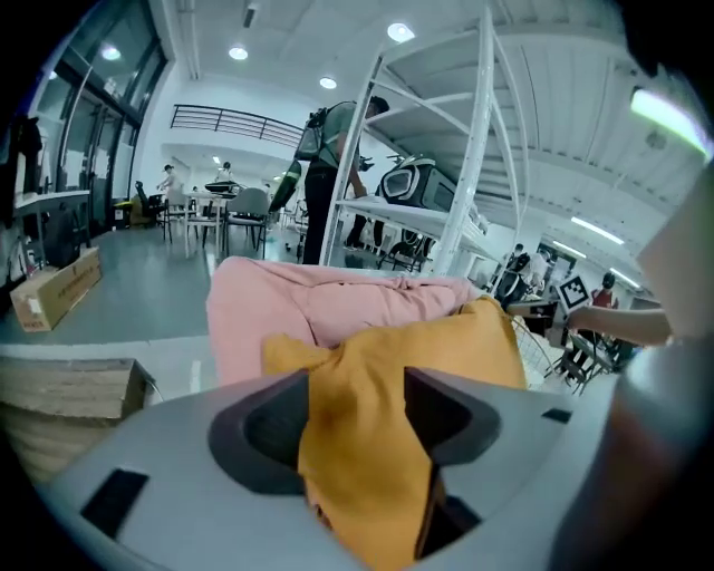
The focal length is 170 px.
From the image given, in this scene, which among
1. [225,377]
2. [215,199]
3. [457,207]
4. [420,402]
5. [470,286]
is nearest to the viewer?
[420,402]

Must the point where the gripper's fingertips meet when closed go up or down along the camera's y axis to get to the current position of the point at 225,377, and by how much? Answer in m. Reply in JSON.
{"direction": "down", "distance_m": 0.025}

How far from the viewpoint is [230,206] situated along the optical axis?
4.578ft

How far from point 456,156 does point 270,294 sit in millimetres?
1043

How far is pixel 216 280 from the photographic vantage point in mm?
143

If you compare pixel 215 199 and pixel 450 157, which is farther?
pixel 215 199

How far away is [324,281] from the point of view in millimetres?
257

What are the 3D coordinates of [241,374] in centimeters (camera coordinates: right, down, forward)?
(-9.7, 7.5, 11.6)

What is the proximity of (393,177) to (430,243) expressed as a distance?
109.1 centimetres

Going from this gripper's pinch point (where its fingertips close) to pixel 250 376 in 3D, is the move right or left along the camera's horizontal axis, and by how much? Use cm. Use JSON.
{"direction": "left", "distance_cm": 9.8}

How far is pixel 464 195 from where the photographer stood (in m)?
0.323

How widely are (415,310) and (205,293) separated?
142.7 centimetres

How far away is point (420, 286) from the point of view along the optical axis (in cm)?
36.0

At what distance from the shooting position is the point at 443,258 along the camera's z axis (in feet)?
1.259

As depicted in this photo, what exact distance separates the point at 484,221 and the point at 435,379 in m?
1.399

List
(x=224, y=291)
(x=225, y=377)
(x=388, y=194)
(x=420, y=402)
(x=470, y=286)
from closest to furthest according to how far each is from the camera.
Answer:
(x=420, y=402)
(x=225, y=377)
(x=224, y=291)
(x=470, y=286)
(x=388, y=194)

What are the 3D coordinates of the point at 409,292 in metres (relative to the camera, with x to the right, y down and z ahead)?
(0.108, 0.014, 0.328)

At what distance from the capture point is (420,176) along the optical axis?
0.486 metres

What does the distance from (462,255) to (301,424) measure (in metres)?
2.419

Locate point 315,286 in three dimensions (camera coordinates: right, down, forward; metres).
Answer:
(-0.061, 0.000, 0.245)

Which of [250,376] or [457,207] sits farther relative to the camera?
[457,207]

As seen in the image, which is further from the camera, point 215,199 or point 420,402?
point 215,199

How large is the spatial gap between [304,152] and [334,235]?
0.683 meters

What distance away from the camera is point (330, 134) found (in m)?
0.851

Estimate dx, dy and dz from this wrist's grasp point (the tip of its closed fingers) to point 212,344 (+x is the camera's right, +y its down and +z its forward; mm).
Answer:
(-139, 0, 11)

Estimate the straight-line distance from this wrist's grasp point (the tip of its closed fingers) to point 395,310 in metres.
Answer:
0.189

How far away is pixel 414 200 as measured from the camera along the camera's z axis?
514 millimetres
